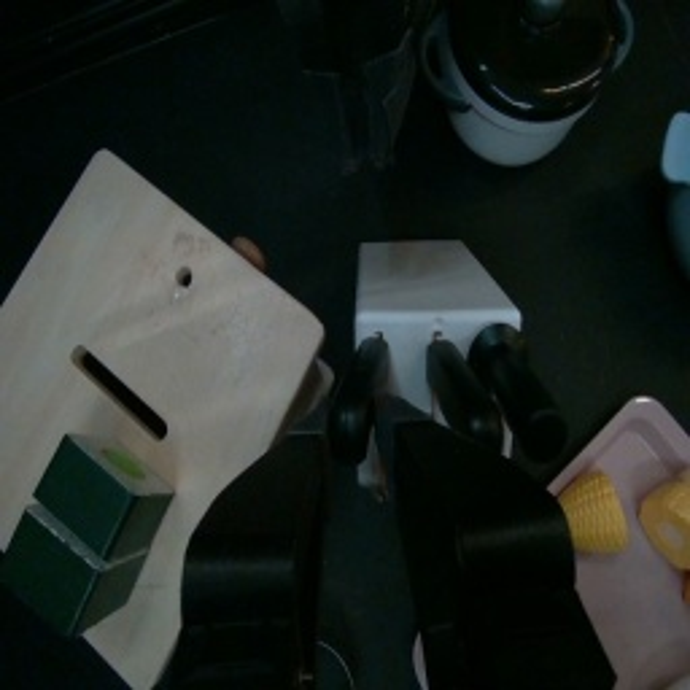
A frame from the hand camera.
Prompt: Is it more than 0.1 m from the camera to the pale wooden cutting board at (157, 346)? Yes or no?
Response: yes

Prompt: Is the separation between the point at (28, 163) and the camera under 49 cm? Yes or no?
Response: yes

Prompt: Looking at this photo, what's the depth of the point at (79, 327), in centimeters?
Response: 20.6 cm

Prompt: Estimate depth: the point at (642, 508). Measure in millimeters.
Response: 270 mm

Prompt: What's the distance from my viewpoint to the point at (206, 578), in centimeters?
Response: 6.9 cm

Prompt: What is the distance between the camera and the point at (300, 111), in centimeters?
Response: 33.9 cm

